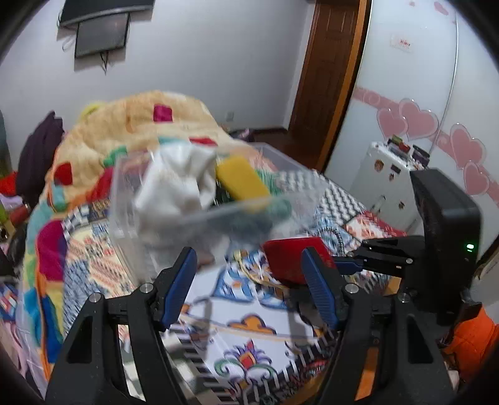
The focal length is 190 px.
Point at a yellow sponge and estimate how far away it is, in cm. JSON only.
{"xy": [241, 182], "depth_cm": 19.7}
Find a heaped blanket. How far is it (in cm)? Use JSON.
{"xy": [131, 124], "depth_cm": 57.7}
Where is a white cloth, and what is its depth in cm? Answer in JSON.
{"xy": [177, 184], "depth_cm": 14.3}
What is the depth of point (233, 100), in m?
1.74
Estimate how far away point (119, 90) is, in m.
1.01
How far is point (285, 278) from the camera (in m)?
0.18
